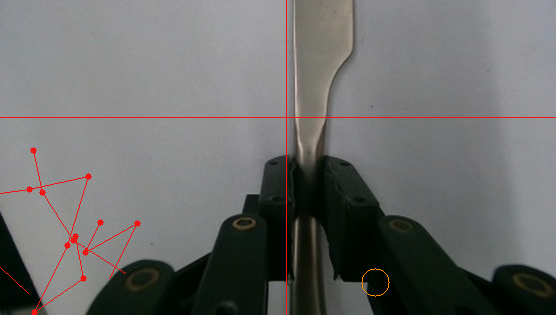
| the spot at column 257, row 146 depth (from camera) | 10.4 centimeters. |
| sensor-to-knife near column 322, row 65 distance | 8.3 centimeters. |
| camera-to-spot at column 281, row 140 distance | 9.8 centimeters. |
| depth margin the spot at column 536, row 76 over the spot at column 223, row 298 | 5.3 centimeters. |
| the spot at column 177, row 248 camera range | 10.9 centimeters. |
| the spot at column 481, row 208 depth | 10.7 centimeters. |
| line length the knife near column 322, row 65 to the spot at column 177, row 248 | 8.5 centimeters. |
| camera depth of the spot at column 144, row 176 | 10.6 centimeters. |
